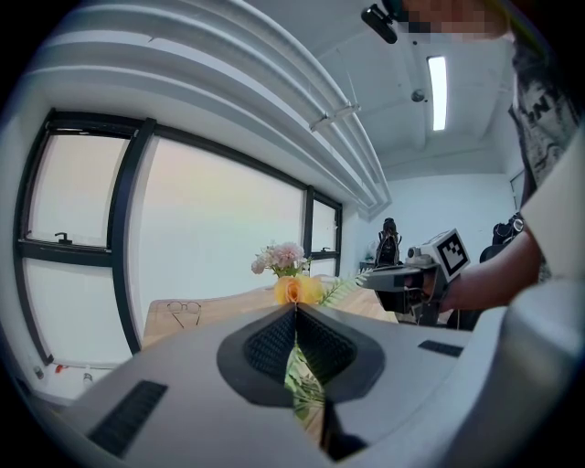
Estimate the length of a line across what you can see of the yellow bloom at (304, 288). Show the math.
True size ≈ 4.7 cm
Endpoints: (274, 290), (323, 288)
Size in the image = √((323 - 274)² + (290 - 288)²) = 49 px
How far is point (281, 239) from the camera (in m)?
1.432
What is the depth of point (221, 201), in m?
0.997
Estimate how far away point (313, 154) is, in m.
1.294
